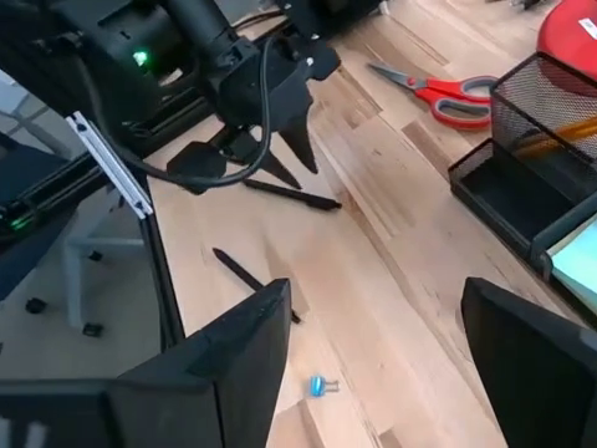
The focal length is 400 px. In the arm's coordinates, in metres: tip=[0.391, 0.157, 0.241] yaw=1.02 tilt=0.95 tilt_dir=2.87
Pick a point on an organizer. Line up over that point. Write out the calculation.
Organizer: pixel (522, 198)
Where the gripper would land: (475, 404)
Offset right in the picture ≈ 0.070 m
Offset up in the picture ≈ 0.170 m
Picture right, in the arm's axes = (cos(yaw), sin(yaw)) = (cos(1.02), sin(1.02)) = (0.523, 0.852)
Picture up, in the arm's axes = (-sin(yaw), cos(yaw)) = (-0.852, 0.523)
Move = offset right * picture right + offset up * picture up = 0.070 * (0.523, 0.852) + 0.170 * (-0.852, 0.523) = (-0.108, 0.149) m
Goal = tip + move = (0.391, 0.157) + (-0.108, 0.149) = (0.283, 0.306) m
Distance to move = sqrt((-0.108)^2 + 0.149^2) = 0.184 m
Lined up to begin with (within 0.02 m)? 0.184 >= 0.02, so no
